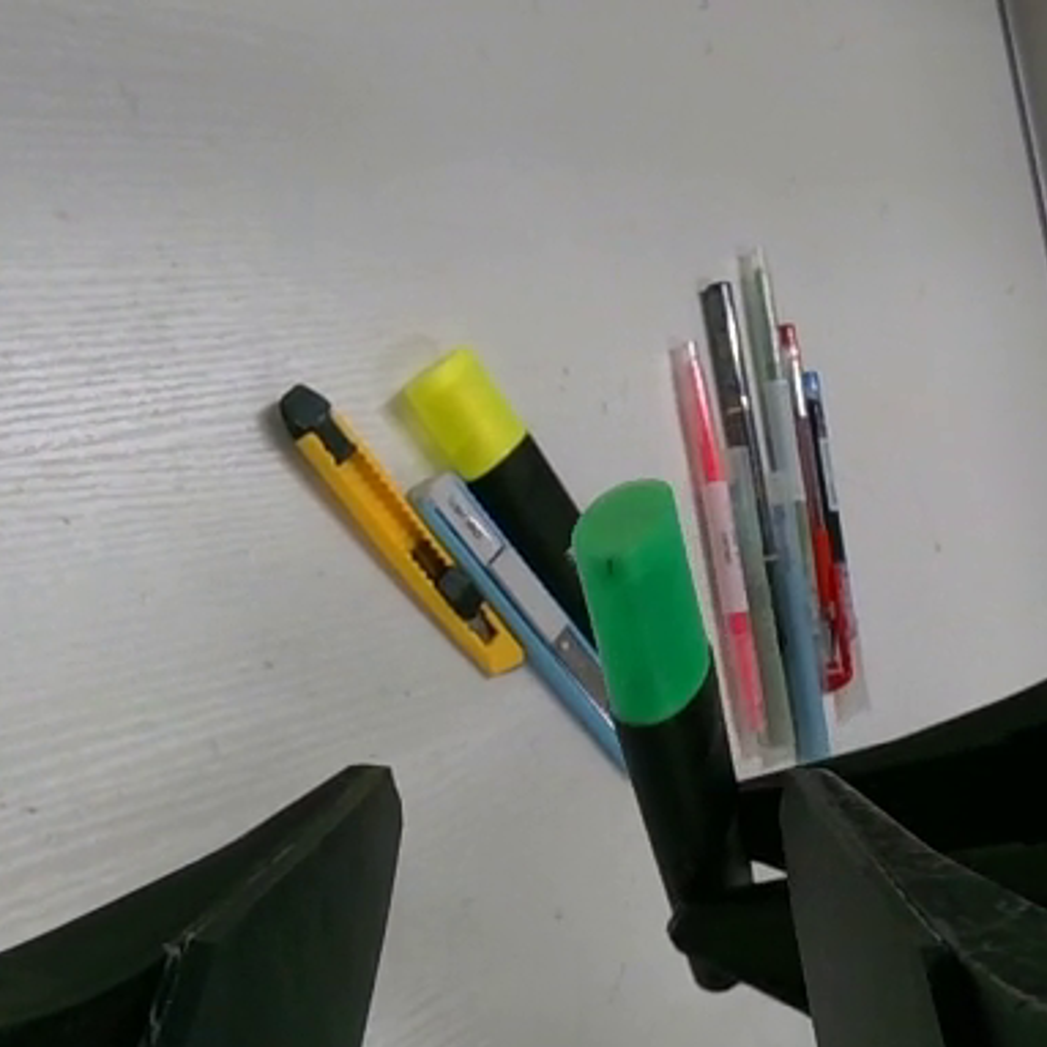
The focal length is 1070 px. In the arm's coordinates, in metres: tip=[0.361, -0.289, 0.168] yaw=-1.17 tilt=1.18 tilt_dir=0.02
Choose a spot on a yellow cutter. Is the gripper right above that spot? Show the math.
Yellow cutter: at (321, 430)
Going straight down, the gripper lands at: (187, 809)
Error right in the picture: about 0.024 m
Error up in the picture: about 0.100 m
Picture right, in the arm's axes = (cos(yaw), sin(yaw)) = (cos(-1.17), sin(-1.17)) = (0.390, -0.921)
Picture up, in the arm's axes = (-sin(yaw), cos(yaw)) = (0.921, 0.390)
Move = error right * picture right + error up * picture up = 0.024 * (0.390, -0.921) + 0.100 * (0.921, 0.390) = (0.101, 0.017) m
New position = tip + move = (0.361, -0.289) + (0.101, 0.017) = (0.462, -0.272) m
Distance to move = sqrt(0.101^2 + 0.017^2) = 0.102 m
Lined up (within 0.02 m)? 0.102 >= 0.02, so no
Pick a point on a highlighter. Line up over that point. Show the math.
Highlighter: at (477, 436)
Going straight down, the gripper lands at: (187, 809)
Error right in the picture: about 0.070 m
Error up in the picture: about 0.108 m
Picture right, in the arm's axes = (cos(yaw), sin(yaw)) = (cos(-1.17), sin(-1.17)) = (0.390, -0.921)
Picture up, in the arm's axes = (-sin(yaw), cos(yaw)) = (0.921, 0.390)
Move = error right * picture right + error up * picture up = 0.070 * (0.390, -0.921) + 0.108 * (0.921, 0.390) = (0.127, -0.022) m
New position = tip + move = (0.361, -0.289) + (0.127, -0.022) = (0.488, -0.311) m
Distance to move = sqrt(0.127^2 + (-0.022)^2) = 0.129 m
Lined up before the move (within 0.02 m)? 0.129 >= 0.02, so no
